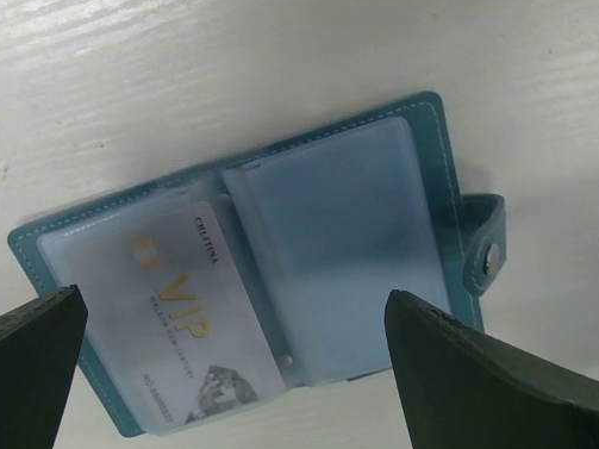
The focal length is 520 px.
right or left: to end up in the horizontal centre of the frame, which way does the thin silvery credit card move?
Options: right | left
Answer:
right
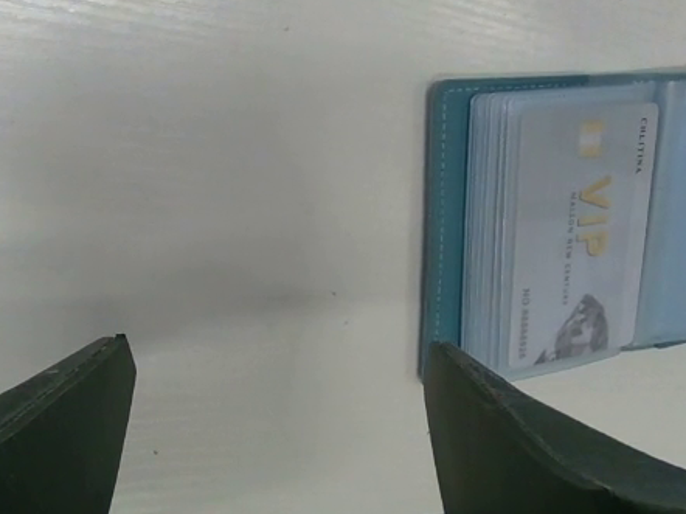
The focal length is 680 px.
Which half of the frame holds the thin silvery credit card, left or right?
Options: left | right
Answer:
right
